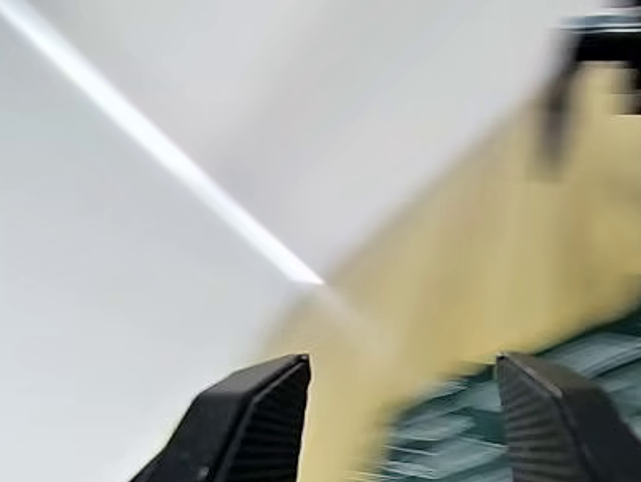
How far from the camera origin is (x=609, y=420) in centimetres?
6.1

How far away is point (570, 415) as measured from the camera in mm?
62

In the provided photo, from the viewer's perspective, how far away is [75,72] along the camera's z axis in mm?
1086

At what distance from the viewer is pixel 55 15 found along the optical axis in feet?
3.49

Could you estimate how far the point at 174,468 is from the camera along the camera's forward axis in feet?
0.20

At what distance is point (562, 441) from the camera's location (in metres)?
0.06

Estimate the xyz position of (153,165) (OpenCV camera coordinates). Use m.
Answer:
(-0.335, -0.148, 1.085)

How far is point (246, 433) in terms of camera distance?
67 mm

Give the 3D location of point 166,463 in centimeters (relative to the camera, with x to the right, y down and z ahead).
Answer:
(-2.0, 2.9, 6.2)

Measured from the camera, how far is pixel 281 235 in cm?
112.5

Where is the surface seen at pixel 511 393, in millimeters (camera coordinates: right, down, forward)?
(36, 29, 85)

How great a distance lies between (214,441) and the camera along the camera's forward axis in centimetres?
6.4
